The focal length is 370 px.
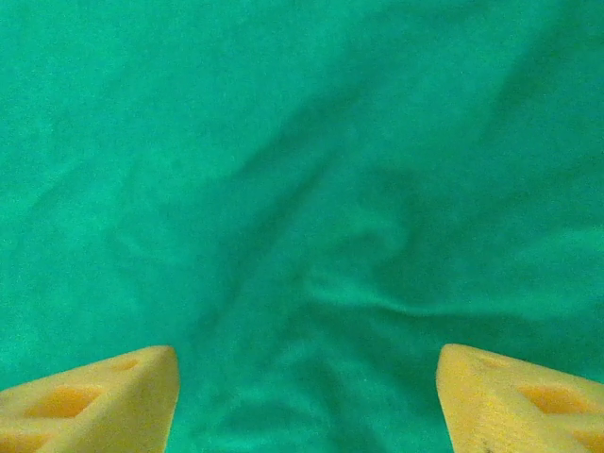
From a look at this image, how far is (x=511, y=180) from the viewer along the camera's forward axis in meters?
0.099

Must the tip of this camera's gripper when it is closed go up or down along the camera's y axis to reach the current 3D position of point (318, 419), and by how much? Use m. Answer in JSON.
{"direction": "down", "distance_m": 0.029}

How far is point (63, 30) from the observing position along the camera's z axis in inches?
5.21

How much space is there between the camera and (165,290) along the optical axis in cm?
13.0

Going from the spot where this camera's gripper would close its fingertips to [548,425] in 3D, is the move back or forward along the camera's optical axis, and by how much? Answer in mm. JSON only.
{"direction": "back", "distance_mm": 36}

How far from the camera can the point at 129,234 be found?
132 mm

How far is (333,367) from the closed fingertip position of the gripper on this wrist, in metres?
0.027

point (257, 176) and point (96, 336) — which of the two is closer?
point (257, 176)

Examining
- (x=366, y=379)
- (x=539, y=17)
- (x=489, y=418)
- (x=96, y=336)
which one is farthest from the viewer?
(x=96, y=336)

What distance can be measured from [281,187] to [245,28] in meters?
0.051

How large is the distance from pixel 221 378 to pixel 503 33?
0.136 metres

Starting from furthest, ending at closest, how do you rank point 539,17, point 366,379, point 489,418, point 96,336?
point 96,336 → point 366,379 → point 539,17 → point 489,418

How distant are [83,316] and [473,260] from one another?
0.140 metres

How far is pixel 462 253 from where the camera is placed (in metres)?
0.104

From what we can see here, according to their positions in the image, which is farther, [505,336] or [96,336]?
[96,336]

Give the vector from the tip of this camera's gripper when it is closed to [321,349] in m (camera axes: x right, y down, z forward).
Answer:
(0.005, 0.005, 0.024)

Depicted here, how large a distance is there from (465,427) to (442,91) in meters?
0.084

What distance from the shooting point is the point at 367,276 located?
0.366 feet

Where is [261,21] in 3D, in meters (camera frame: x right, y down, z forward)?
(-0.014, -0.062, 0.113)

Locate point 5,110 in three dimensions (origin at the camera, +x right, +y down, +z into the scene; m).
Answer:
(-0.117, -0.044, 0.142)

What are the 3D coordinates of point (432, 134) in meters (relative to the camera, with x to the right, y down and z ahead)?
(0.036, -0.025, 0.103)

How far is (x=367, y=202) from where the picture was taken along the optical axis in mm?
110

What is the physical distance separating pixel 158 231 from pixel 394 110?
0.088 meters

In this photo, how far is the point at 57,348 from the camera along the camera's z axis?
5.71 inches

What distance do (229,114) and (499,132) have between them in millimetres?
80

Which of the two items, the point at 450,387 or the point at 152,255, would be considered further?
the point at 152,255

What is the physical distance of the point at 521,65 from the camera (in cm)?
9.6
